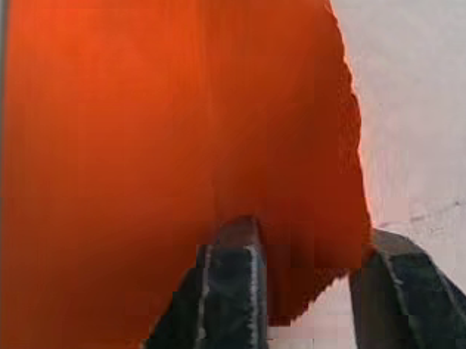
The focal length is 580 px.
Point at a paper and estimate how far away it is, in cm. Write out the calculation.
Location: (180, 100)
Edge pixels: (2, 139), (357, 143)
Span in pixels = sqrt((357 - 2)**2 + (143 - 139)**2) = 355 px
Physical span ~ 7.0 cm
Depth = focal length * physical span / span in pixels = 580 * 7.0 / 355 = 11.4 cm
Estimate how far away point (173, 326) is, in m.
0.07
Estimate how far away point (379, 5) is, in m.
0.14
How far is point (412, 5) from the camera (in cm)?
14.6
